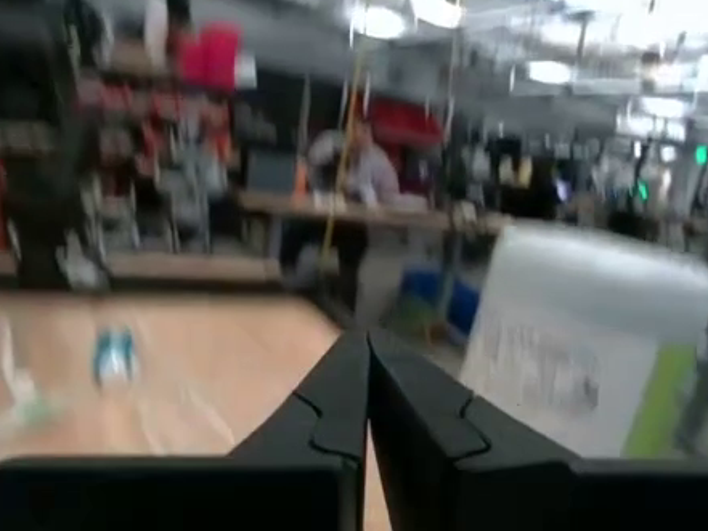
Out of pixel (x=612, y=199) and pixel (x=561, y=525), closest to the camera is pixel (x=561, y=525).
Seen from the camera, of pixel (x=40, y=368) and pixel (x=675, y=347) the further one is pixel (x=40, y=368).
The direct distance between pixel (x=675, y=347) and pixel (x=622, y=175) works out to 519.2 cm.
